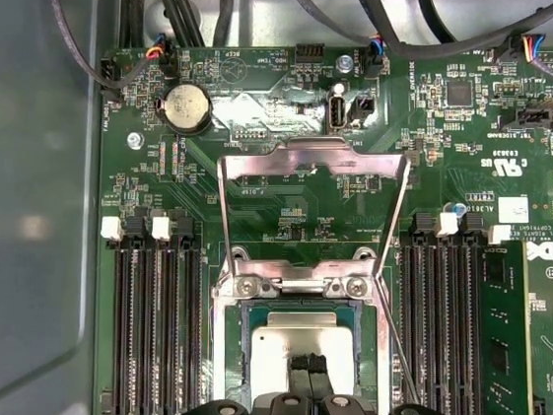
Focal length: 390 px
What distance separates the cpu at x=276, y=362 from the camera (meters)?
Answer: approx. 0.159m
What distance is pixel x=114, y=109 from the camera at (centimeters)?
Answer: approx. 17.7cm
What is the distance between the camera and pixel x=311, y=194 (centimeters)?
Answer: approx. 17.4cm
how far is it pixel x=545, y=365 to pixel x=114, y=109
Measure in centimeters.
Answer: approx. 22.1cm
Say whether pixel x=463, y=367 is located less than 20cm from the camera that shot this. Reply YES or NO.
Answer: YES
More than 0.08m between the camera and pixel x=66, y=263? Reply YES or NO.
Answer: YES
